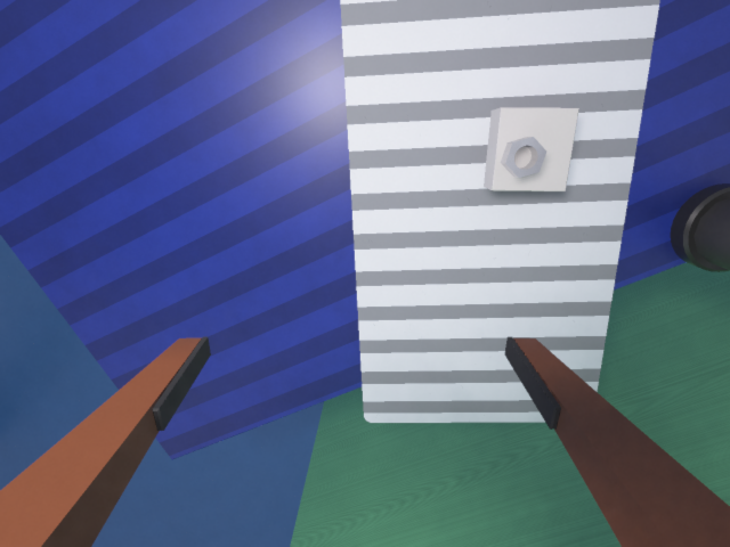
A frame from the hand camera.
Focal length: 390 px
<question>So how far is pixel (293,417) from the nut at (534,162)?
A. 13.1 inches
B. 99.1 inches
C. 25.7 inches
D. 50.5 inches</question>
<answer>D.</answer>
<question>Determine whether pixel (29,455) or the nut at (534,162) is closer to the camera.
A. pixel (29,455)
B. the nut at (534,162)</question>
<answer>B.</answer>
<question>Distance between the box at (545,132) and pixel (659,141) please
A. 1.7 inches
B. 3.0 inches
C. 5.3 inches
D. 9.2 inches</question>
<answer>C.</answer>
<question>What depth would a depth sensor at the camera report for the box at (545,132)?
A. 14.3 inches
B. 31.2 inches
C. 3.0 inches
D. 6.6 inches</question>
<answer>A.</answer>
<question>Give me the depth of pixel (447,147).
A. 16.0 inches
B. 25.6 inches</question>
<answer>A.</answer>
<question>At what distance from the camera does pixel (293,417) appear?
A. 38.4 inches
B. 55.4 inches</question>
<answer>B.</answer>
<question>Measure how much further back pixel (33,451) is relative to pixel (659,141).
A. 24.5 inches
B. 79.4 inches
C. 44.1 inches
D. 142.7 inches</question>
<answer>C.</answer>
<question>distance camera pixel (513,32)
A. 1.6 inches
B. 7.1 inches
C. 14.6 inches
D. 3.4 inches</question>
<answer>C.</answer>
